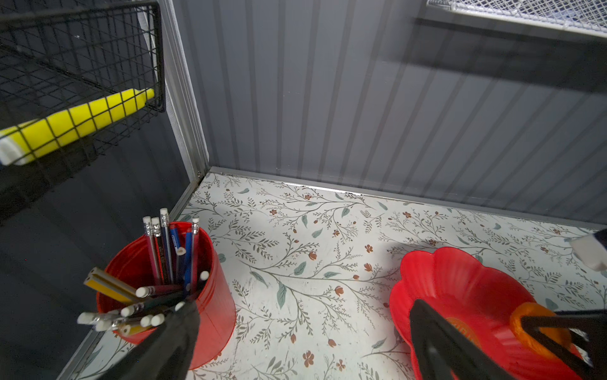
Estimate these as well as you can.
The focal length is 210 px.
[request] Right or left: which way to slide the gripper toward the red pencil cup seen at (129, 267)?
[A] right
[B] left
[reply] [B] left
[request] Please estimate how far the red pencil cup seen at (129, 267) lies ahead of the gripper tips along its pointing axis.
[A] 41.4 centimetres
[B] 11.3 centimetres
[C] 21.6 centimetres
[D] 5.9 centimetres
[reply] [B] 11.3 centimetres
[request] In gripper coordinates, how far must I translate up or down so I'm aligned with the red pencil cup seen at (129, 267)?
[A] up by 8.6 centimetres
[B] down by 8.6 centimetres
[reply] [B] down by 8.6 centimetres
